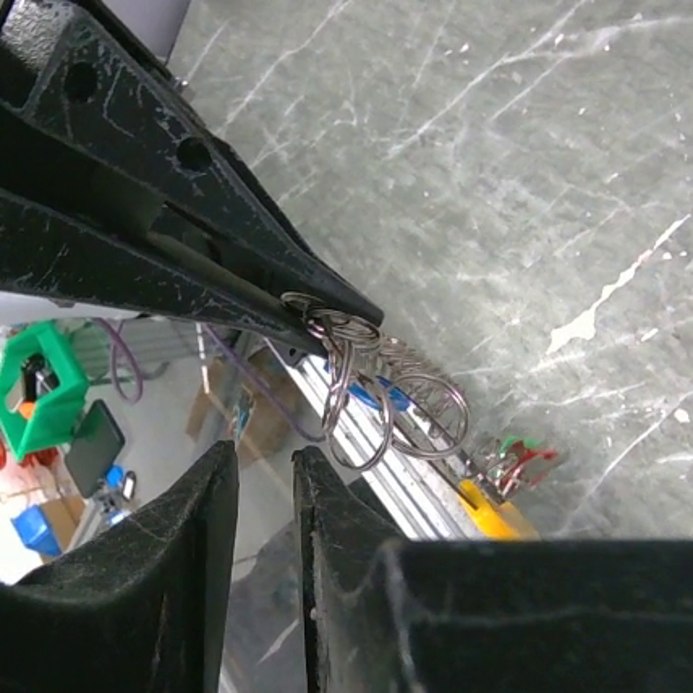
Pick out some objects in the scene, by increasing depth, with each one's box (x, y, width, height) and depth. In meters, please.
- yellow plastic object: [460, 479, 79, 62]; 0.477 m
- cardboard box: [186, 350, 115, 118]; 0.669 m
- cardboard box: [40, 497, 44, 55]; 2.642 m

